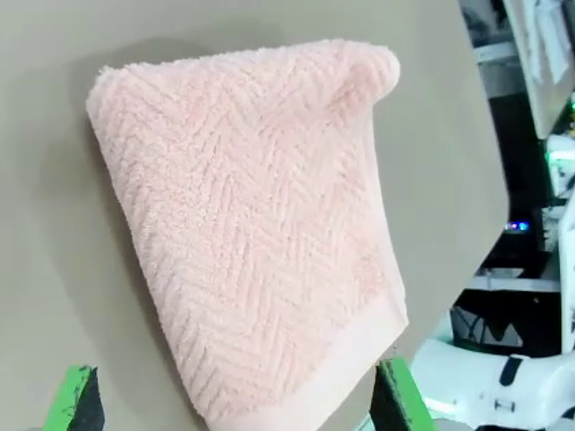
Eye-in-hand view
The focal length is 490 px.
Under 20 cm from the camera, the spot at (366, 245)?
nope
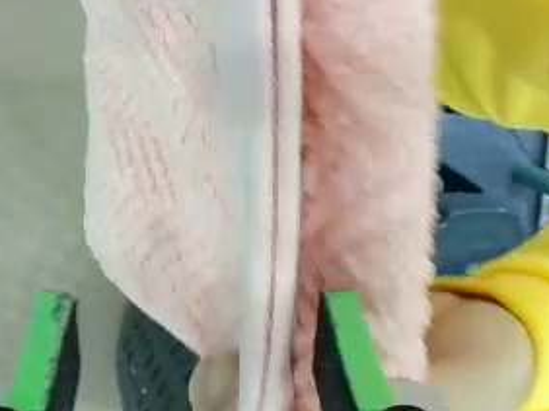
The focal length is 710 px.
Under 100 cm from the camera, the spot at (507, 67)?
yep
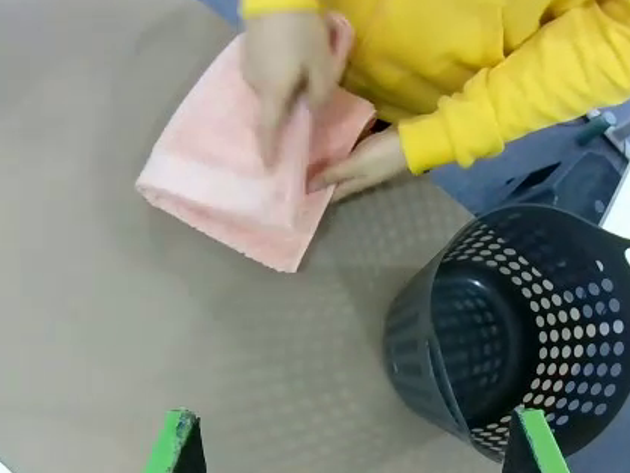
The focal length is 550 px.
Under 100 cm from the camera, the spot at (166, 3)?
yep
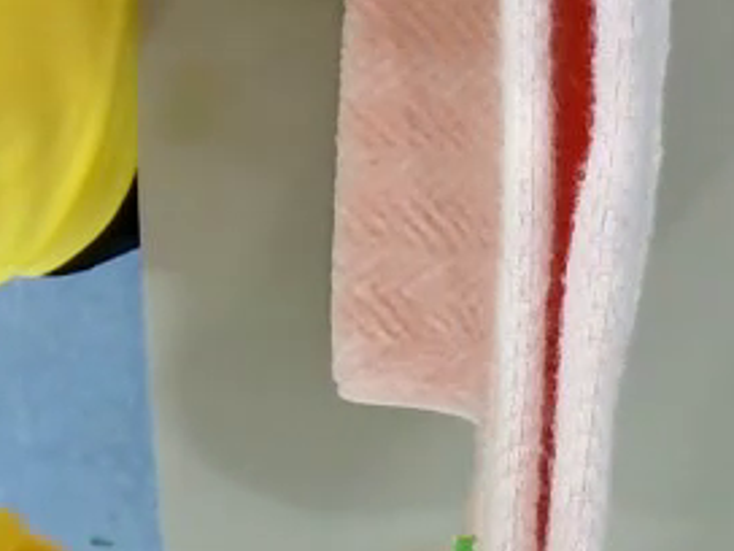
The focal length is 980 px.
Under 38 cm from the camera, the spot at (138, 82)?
nope
